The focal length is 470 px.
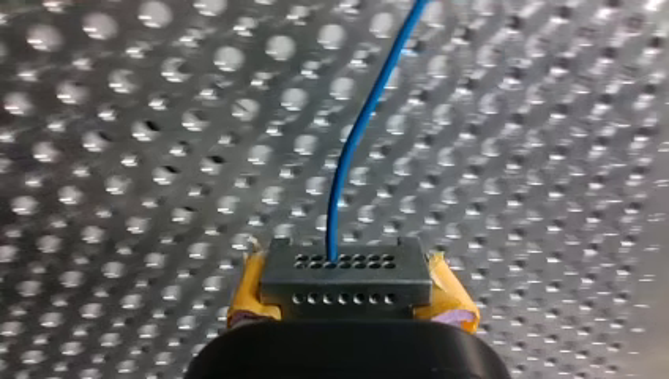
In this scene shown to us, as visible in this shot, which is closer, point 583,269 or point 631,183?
point 631,183

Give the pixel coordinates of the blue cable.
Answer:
(358, 135)

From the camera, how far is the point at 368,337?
0.257 ft

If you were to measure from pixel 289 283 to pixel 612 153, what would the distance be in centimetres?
18.1

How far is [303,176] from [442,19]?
0.084 metres

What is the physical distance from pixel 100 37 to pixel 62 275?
0.111 m

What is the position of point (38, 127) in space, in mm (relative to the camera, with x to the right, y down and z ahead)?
(-115, -29, 184)

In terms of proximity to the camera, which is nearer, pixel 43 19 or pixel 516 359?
pixel 43 19

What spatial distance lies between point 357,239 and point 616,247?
0.137 m

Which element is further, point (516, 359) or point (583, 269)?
point (516, 359)

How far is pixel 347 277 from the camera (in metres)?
0.113

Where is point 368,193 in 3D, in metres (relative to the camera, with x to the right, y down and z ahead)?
(0.014, -0.004, 0.215)

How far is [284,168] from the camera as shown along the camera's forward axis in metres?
0.205

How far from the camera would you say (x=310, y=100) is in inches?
7.52

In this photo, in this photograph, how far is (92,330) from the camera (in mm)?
235

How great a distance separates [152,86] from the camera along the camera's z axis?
181mm

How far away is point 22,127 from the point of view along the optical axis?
183mm

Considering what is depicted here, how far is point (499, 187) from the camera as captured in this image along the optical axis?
0.223 metres
